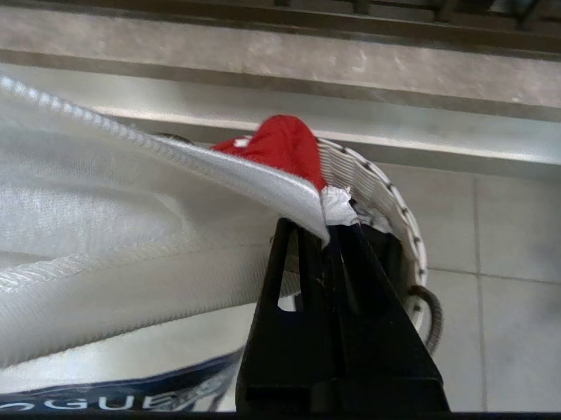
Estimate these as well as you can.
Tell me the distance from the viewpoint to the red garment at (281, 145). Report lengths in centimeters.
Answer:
46.9 centimeters.
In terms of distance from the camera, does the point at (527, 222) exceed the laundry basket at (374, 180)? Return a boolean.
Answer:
True
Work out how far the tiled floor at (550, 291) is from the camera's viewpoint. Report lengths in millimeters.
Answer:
775 millimeters.
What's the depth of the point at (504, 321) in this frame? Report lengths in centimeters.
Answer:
75.6 centimeters.
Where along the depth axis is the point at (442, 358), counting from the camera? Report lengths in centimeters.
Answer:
73.9 centimeters.
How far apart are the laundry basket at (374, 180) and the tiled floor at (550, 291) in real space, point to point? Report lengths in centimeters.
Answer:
55.3 centimeters.
